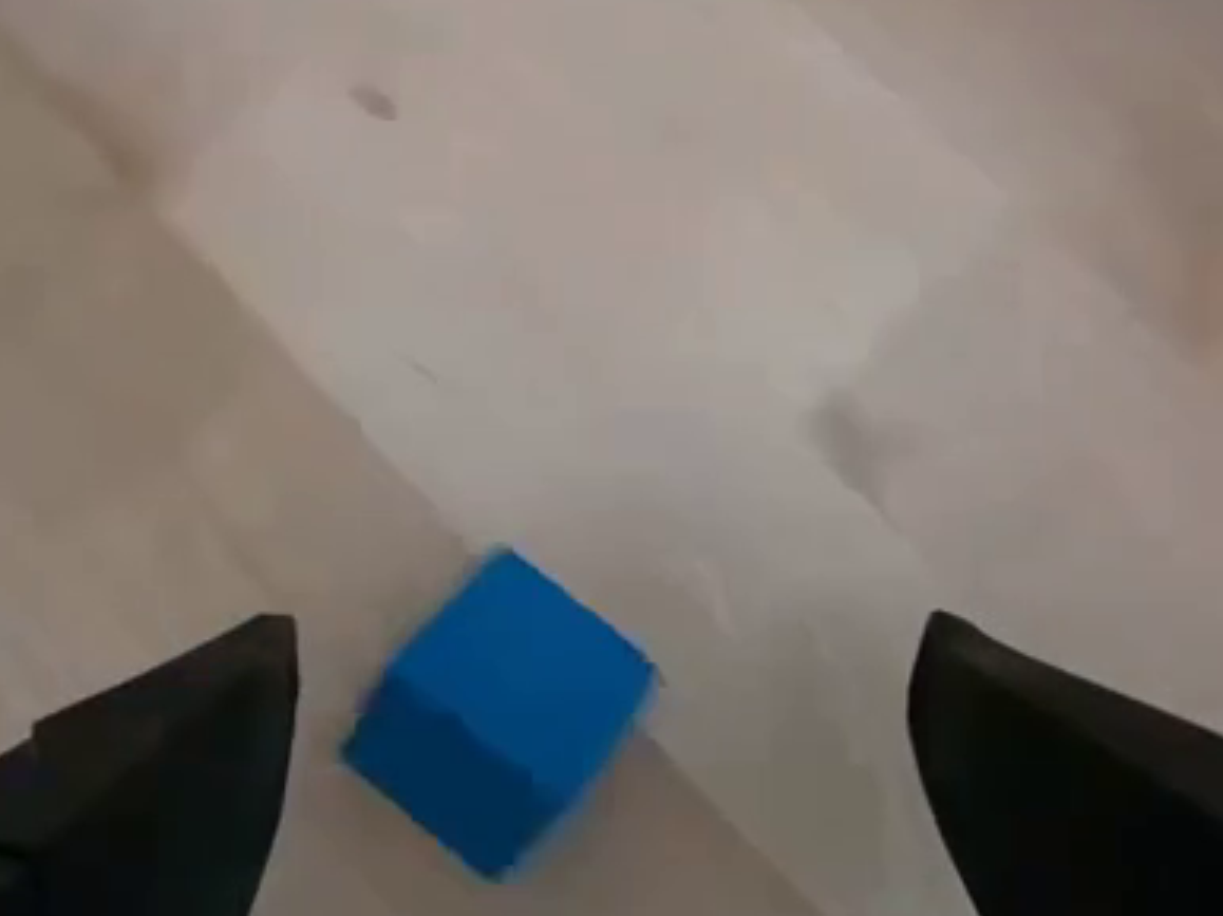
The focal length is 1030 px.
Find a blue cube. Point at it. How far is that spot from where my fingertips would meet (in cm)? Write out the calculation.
Where the fingertips would meet: pixel (613, 652), depth ≈ 10.9 cm
Blue cube: pixel (499, 708), depth ≈ 14.3 cm
Ahead = object depth - fingertip depth = 14.3 - 10.9 = 3.4 cm
Right of the fingertips ≈ -1.3 cm
Down from the fingertips ≈ 1.4 cm
Distance = sqrt(ahead^2 + right^2 + down^2) = sqrt(3.4^2 + (-1.3)^2 + 1.4^2) = 3.9 cm
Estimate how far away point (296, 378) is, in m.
0.162
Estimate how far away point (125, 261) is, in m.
0.167
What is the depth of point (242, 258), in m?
0.165
